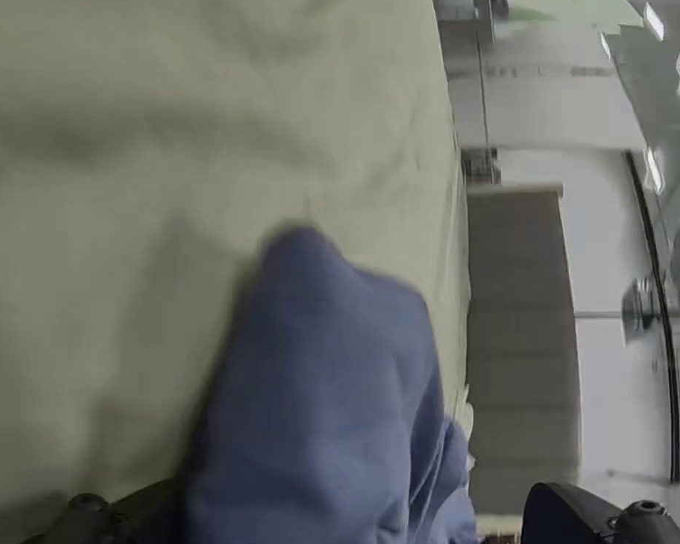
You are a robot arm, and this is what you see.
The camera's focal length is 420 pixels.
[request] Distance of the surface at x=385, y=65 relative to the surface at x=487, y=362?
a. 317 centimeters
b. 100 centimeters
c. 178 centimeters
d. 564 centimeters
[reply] b. 100 centimeters
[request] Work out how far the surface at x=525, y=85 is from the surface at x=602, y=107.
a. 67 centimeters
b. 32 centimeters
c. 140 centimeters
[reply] a. 67 centimeters
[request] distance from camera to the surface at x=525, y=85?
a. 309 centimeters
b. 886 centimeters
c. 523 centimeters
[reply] a. 309 centimeters
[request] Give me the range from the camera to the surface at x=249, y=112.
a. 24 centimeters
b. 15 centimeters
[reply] b. 15 centimeters
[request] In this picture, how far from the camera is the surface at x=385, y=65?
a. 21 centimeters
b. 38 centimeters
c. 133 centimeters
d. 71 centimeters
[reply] b. 38 centimeters
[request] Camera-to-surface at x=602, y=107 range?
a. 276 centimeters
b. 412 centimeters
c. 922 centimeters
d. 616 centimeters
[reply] a. 276 centimeters
